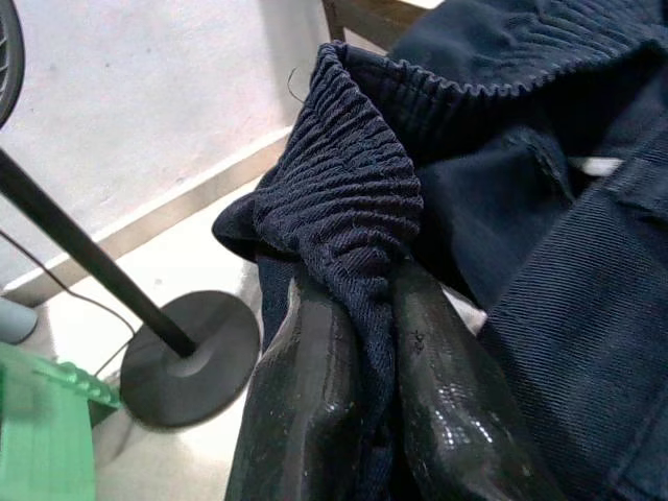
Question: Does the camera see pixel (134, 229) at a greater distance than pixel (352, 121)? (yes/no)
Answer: Yes

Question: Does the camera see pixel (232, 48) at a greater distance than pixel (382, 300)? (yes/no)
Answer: Yes

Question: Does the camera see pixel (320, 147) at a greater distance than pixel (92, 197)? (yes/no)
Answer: No

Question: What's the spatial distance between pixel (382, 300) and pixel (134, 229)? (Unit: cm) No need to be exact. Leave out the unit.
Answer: 111

